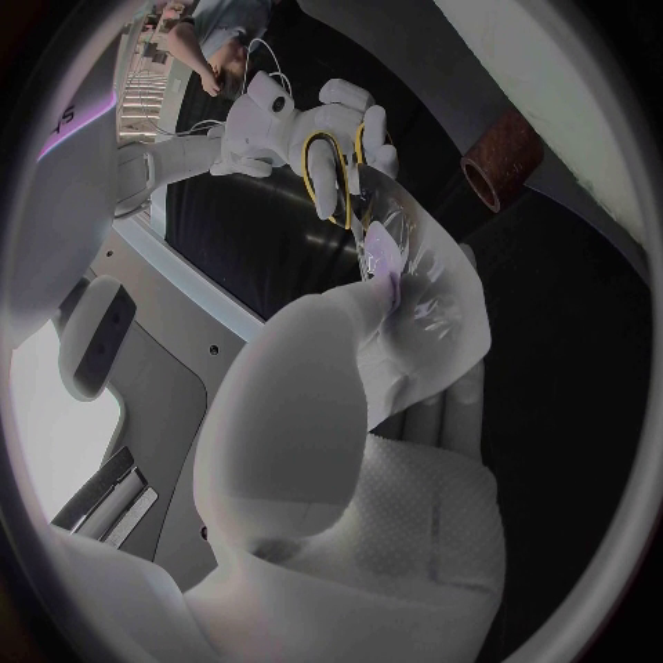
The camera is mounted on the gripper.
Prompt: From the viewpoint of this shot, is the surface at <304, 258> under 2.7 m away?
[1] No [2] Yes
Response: [2] Yes

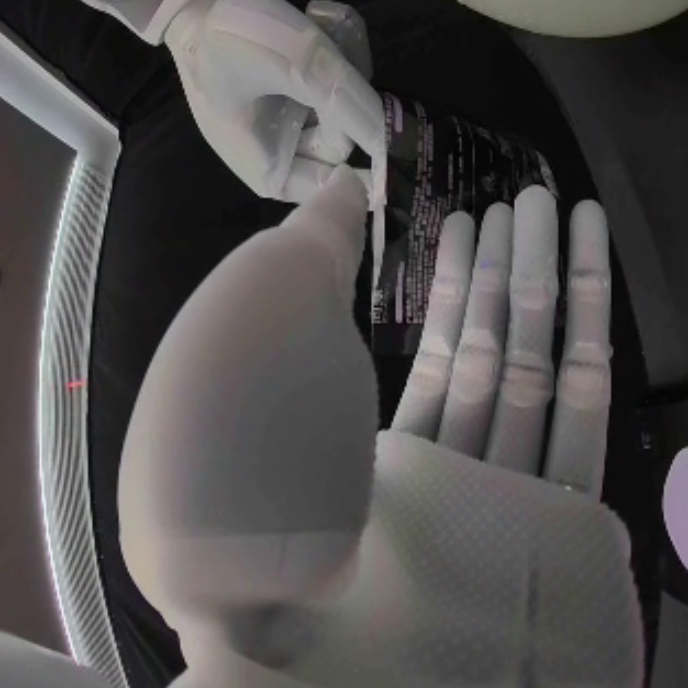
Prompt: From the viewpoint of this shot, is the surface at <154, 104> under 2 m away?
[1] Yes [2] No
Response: [1] Yes

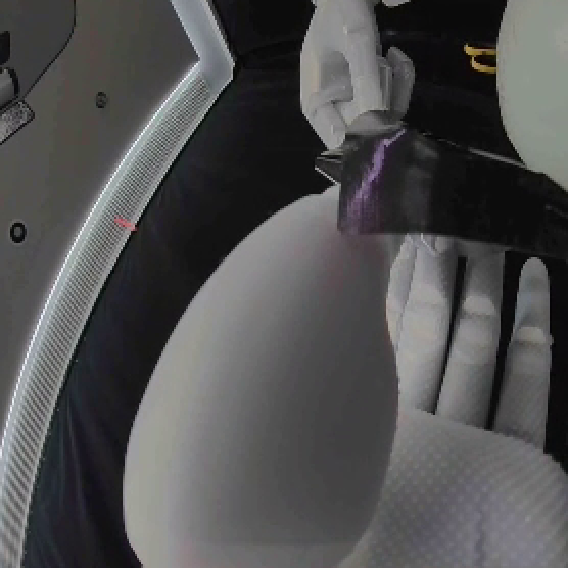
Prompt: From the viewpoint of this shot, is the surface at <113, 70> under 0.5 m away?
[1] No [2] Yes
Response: [1] No

